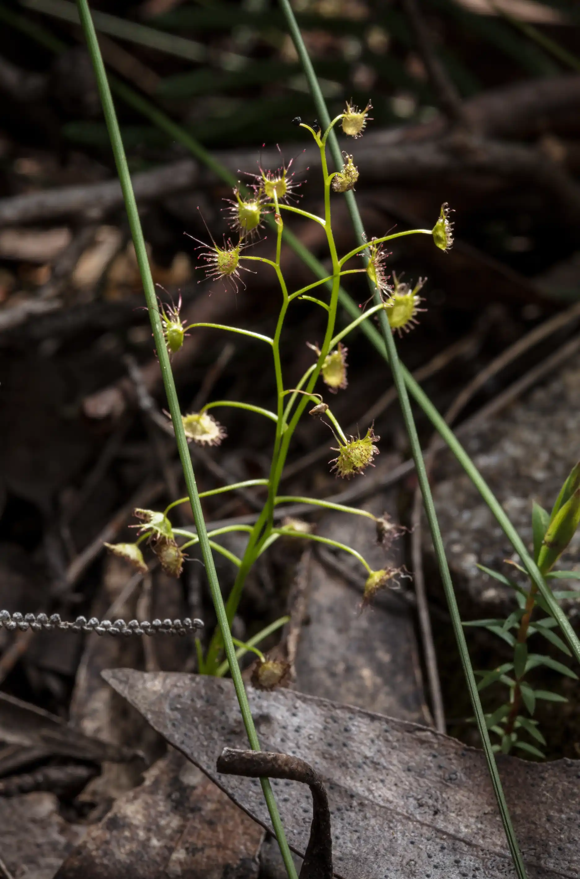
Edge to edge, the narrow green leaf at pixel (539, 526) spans 0.1 inches.
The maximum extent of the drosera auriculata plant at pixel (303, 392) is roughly 4.2 inches.
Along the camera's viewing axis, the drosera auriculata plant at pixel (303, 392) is 8.0 inches out.
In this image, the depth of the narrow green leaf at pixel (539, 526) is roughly 8.7 inches.
